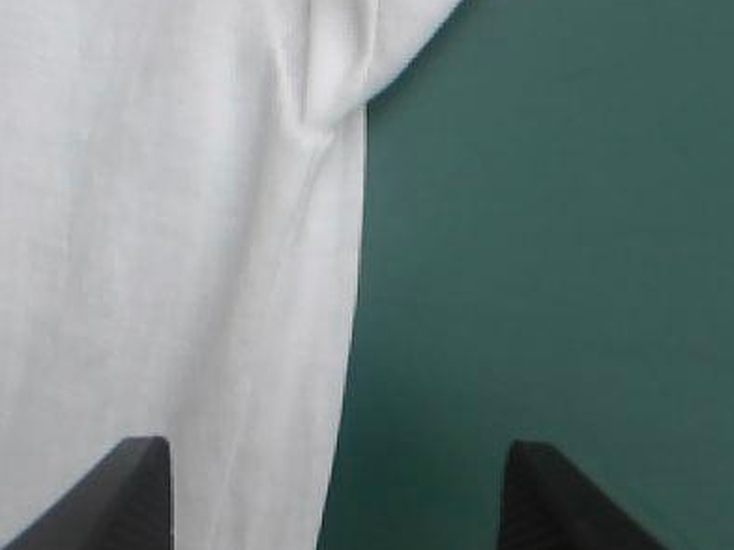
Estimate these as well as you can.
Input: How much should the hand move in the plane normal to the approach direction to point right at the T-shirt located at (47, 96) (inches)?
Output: Left by 2.5 in, up by 1.4 in
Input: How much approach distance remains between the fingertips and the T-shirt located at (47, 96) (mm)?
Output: 99 mm
